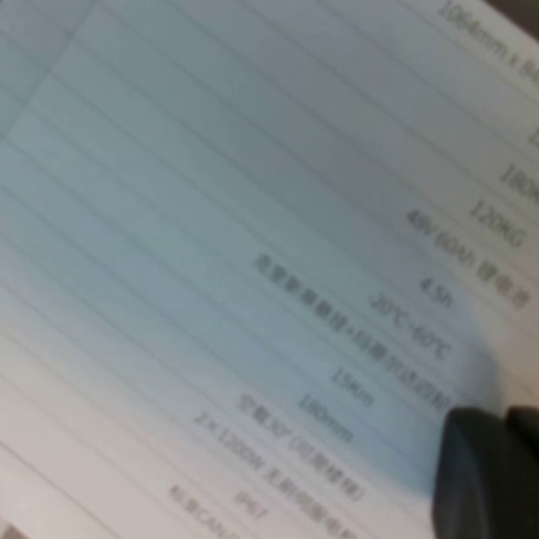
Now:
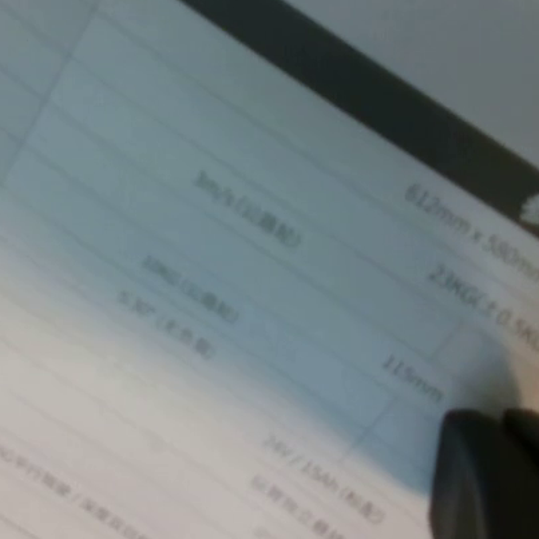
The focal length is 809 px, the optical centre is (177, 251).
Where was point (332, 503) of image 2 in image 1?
[340, 403]
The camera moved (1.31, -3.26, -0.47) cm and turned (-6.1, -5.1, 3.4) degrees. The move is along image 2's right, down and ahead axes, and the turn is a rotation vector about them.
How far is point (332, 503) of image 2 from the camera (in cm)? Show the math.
In image 1: (340, 403)
Lens distortion: small
Without the rotation = (340, 403) rotated by (6.1, 5.1, -3.4) degrees = (420, 306)
Shift in y = 306 − 503 = -197 px
Pixels from centre = 306 − 251 = 55 px
Depth = (focal length × move down − pixels from centre × move ahead) ÷ shift = (809 × (-3.26) − 55 × (-0.47)) ÷ (-197) = (-2637.34 − (-25.85)) ÷ (-197) = -2611.49 ÷ (-197) = 13.3 cm
